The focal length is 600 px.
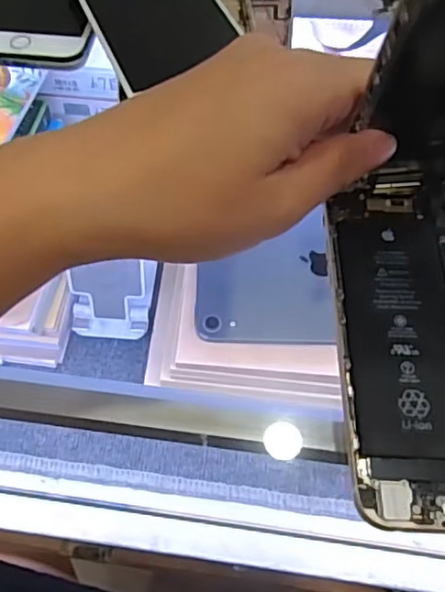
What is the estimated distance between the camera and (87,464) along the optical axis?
47.3 centimetres

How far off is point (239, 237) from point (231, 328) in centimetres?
26.7

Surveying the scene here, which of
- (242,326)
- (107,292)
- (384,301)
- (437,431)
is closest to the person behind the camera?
(437,431)

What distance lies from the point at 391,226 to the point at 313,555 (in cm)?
29.3

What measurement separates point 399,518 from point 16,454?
0.36m

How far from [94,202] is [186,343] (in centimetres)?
28.6

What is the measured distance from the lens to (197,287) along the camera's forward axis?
18.08 inches

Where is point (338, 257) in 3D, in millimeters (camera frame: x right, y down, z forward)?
(45, -16, 241)

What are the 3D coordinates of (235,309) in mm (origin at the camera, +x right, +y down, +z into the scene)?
(9, 10, 448)

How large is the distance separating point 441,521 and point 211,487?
0.30 m

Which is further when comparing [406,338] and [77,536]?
[77,536]

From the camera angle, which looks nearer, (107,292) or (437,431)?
(437,431)

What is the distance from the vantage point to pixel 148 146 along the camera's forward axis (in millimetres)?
165

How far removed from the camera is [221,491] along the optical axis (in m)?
0.47

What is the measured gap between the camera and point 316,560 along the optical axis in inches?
17.58

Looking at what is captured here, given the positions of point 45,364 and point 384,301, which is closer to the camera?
point 384,301

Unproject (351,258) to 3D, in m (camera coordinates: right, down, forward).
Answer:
(0.050, -0.015, 0.240)

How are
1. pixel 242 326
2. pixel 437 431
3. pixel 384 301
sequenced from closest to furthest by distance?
pixel 437 431
pixel 384 301
pixel 242 326

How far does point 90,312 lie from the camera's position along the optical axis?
0.52m

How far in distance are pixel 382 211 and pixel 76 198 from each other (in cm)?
14.3

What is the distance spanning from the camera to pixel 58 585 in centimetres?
53.3

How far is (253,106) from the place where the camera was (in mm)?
166

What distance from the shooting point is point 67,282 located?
503 millimetres
